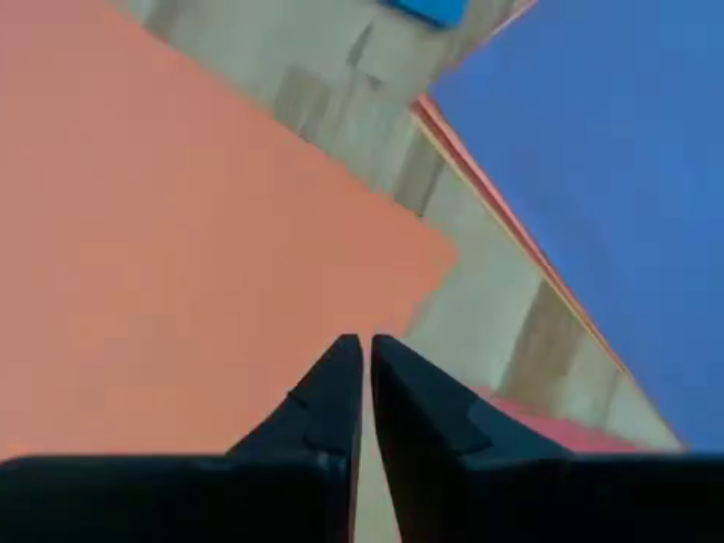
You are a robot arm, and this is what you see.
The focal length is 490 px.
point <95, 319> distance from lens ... 7.8 inches
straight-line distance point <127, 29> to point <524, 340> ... 9.0 inches
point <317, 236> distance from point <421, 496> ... 6.3 inches
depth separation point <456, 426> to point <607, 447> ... 7.6 inches
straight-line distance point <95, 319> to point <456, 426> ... 7.2 inches
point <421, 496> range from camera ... 2.8 inches
